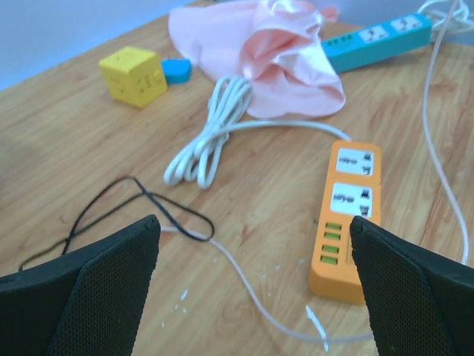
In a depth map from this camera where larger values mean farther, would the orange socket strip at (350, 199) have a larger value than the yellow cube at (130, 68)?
No
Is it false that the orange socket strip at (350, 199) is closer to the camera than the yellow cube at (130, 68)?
No
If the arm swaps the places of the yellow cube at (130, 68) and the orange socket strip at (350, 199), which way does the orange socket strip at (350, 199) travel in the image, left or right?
Left
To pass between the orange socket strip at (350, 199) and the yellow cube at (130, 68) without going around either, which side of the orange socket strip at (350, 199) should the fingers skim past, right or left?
Left
